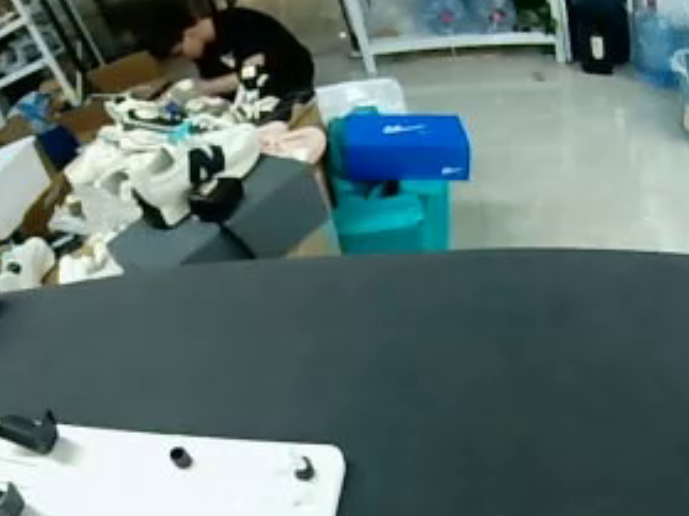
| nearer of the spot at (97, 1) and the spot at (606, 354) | The spot at (606, 354) |
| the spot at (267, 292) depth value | 0.42 m |
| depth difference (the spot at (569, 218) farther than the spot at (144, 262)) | 0.91 m |
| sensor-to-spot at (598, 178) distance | 1.81 m |
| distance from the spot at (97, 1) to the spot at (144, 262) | 3.40 m |
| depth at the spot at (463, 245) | 1.63 m |
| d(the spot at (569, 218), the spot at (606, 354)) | 1.48 m |
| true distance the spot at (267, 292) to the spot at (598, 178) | 1.77 m |
